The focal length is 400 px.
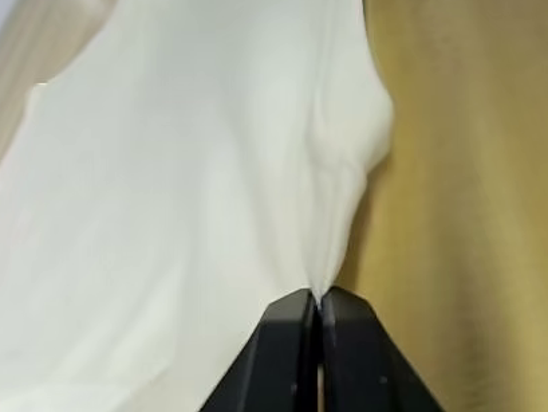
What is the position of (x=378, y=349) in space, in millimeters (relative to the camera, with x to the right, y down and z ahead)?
(18, 25, 67)

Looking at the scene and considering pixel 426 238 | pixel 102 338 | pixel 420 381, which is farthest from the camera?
pixel 102 338

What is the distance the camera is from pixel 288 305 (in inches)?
3.27

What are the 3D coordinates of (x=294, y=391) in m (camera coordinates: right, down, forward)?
(0.003, 0.029, 0.061)

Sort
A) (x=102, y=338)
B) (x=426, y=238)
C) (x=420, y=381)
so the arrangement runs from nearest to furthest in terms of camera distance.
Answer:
(x=420, y=381) → (x=426, y=238) → (x=102, y=338)

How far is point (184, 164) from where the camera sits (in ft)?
0.680

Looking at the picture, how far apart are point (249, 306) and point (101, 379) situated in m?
0.087

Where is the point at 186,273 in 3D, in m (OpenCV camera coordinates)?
(-0.036, 0.028, 0.168)

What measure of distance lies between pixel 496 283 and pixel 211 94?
0.166m

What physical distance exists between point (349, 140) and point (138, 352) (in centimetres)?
11.9

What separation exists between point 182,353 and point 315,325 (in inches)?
3.46

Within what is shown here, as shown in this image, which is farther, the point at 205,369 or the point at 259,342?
the point at 205,369

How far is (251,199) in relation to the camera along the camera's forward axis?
160 mm

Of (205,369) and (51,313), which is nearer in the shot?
(205,369)

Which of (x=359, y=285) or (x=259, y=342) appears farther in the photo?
(x=359, y=285)

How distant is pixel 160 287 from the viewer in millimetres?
175

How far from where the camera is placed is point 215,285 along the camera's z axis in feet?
0.502

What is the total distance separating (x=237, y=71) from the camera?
0.210m

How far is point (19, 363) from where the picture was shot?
216 millimetres

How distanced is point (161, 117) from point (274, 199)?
0.394ft

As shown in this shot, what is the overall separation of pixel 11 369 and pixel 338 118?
0.691 ft

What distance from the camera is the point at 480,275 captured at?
10.4 cm

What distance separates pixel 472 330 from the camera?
0.099 metres
